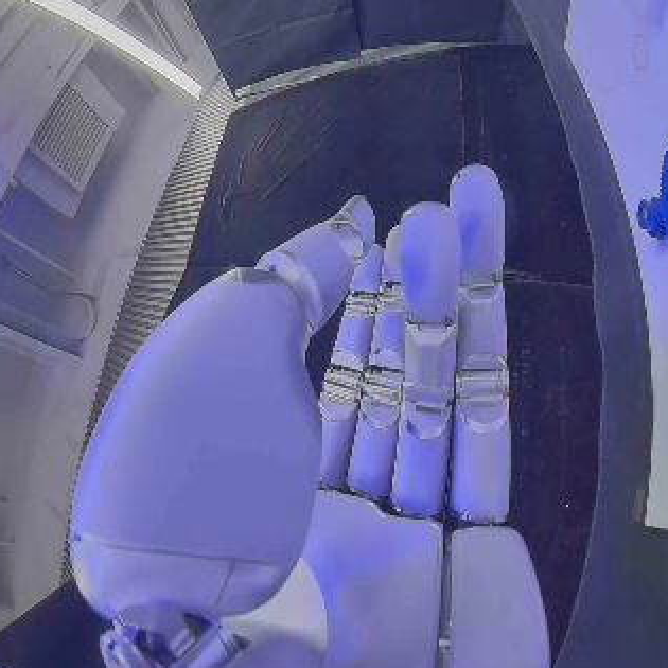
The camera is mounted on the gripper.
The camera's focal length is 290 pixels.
### What depth would a depth sensor at the camera report for the spot at (66, 399) in m? Reply in plain English.
The distance between the lens and the spot at (66, 399) is 1.03 m.

### Tell me which of the spot at (518, 418) and the spot at (327, 143) sits nearer to the lens. Reply in plain English.
Looking at the spot at (518, 418) and the spot at (327, 143), the camera sits closer to the spot at (518, 418).

### Distance between the spot at (293, 134) and the spot at (350, 26) please
Report lengths in m. Reply in plain English.
The distance of the spot at (293, 134) from the spot at (350, 26) is about 0.48 m.

### Please tell me the depth of the spot at (64, 420) as seen from the camera. Report lengths in m. Reply in plain English.
The spot at (64, 420) has a depth from the camera of 1.00 m.

